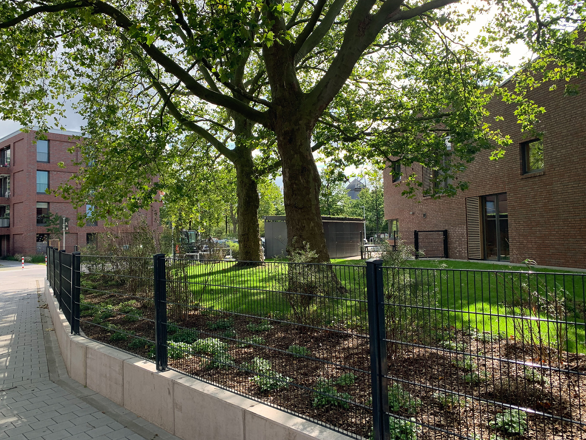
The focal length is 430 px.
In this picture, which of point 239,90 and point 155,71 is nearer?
point 239,90

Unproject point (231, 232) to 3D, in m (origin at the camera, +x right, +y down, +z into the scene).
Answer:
(-9.82, 1.93, 67.81)

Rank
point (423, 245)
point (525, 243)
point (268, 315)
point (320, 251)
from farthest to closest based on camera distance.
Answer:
1. point (423, 245)
2. point (525, 243)
3. point (320, 251)
4. point (268, 315)

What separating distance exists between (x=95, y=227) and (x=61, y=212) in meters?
5.96

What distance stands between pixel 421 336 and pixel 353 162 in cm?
1187

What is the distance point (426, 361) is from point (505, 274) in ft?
2.66

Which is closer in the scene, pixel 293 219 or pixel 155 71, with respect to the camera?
pixel 293 219

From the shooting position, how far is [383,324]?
9.23ft

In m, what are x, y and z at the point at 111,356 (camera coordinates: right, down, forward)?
(-2.19, 1.65, 5.16)

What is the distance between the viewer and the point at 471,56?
37.8 feet

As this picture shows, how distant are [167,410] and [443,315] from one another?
9.94 ft

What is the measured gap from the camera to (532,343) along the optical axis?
94.1 inches

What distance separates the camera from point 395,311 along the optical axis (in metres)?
3.24

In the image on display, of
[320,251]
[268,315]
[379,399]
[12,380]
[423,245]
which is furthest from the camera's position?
[423,245]

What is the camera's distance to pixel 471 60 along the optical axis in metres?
11.4

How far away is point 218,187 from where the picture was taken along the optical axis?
810 inches

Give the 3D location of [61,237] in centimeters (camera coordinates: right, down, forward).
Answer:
(-2176, 161, 4009)

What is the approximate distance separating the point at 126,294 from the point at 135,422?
1.63 meters

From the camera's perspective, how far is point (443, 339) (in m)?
2.80

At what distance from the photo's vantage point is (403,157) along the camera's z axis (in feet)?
40.5

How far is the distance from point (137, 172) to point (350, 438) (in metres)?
10.4

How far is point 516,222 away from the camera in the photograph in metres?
17.1

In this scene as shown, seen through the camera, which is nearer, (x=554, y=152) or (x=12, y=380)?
(x=12, y=380)
